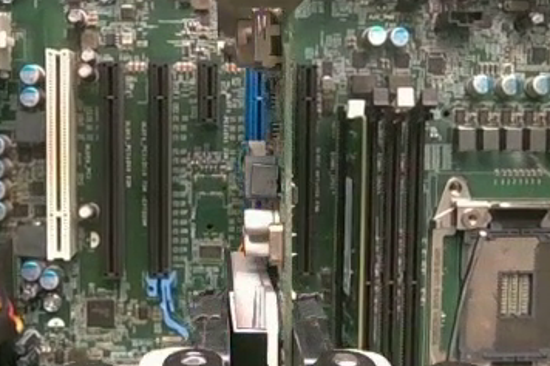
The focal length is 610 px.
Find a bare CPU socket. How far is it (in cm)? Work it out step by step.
Position in the image: (510, 292)
Opposite edges: (513, 359), (519, 234)
Span in the image = √((519 − 513)² + (359 − 234)²) = 125 px
Physical span ≈ 5.6 cm
Depth = focal length × physical span ÷ span in the image = 610 × 5.6 ÷ 125 = 27.3 cm
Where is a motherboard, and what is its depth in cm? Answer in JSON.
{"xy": [471, 147], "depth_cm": 25.7}
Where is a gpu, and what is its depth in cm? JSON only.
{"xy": [255, 335], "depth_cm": 13.3}
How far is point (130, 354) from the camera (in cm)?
26.3
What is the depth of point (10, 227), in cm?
25.8
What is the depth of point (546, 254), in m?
0.27
